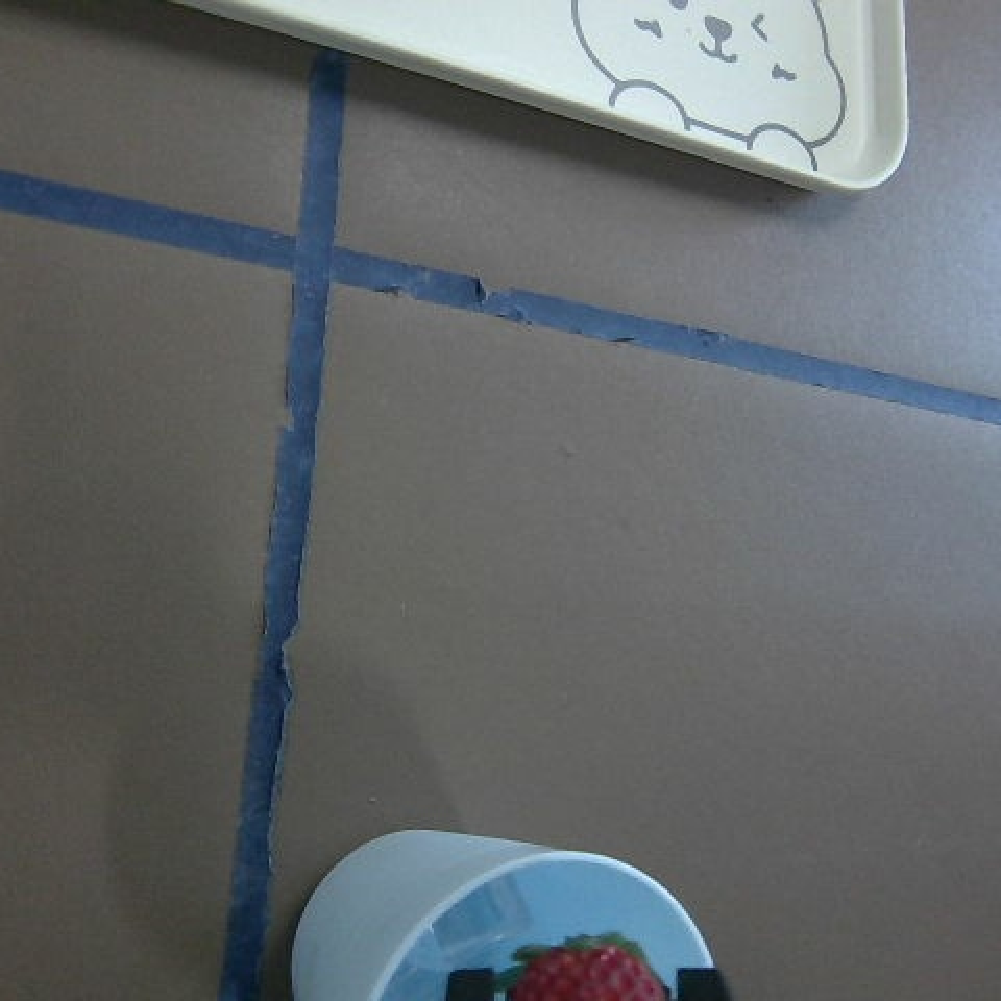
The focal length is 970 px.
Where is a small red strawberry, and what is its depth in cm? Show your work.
Location: (593, 968)
Endpoints: (511, 967), (649, 967)
Span in the image = 649 − 511 = 138 px
Physical span ≈ 2.4 cm
Distance from the camera = focal length × physical span / span in the image = 970 × 2.4 / 138 = 16.9 cm
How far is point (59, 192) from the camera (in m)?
0.232
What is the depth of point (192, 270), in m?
0.243
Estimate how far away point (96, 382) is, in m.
0.230
